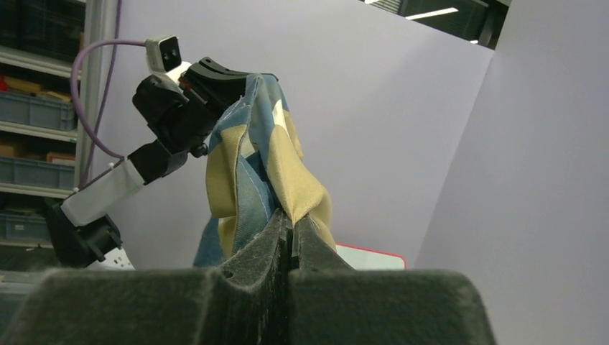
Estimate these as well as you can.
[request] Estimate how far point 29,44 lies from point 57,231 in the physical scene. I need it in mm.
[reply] 1629
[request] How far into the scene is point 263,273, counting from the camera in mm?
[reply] 73
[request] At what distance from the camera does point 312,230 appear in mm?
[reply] 110
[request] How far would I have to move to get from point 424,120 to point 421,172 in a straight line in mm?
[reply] 173
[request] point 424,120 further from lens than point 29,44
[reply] No
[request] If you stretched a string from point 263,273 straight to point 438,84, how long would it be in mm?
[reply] 995
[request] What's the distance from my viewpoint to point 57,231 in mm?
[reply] 552
